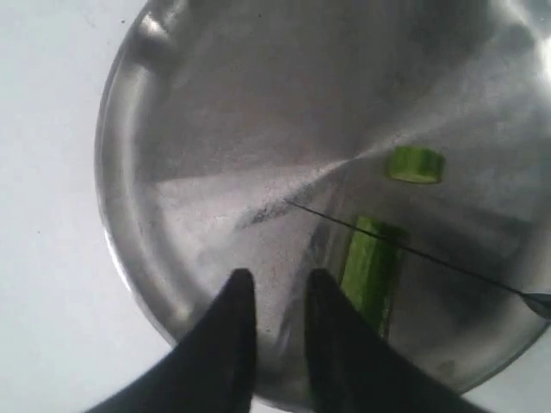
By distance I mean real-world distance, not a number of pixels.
the spot at pixel (x=543, y=329) / the spot at pixel (x=439, y=156) distance - 108 millimeters
the spot at pixel (x=238, y=141) → the spot at pixel (x=510, y=345) length - 181 millimeters
sensor-to-spot at pixel (x=510, y=345) distance - 228 millimeters
lens-to-spot at pixel (x=543, y=329) distance - 229 millimeters
point-to-point distance the spot at pixel (x=491, y=170)–the spot at pixel (x=425, y=159) - 37 millimeters
the spot at pixel (x=238, y=141) camera distance - 229 millimeters
